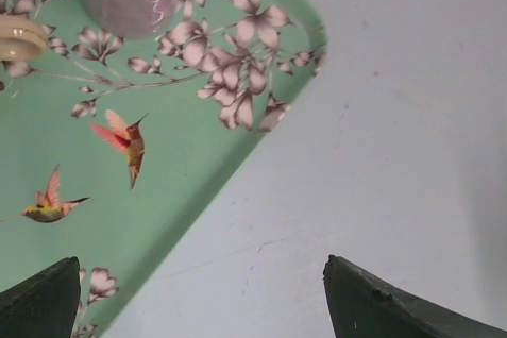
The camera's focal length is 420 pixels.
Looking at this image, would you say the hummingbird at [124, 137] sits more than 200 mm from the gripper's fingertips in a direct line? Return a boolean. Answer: True
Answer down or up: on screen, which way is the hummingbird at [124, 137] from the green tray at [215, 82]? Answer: Down
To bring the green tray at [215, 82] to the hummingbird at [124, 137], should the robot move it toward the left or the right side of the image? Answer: Left
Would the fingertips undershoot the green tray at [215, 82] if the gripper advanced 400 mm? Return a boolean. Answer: False
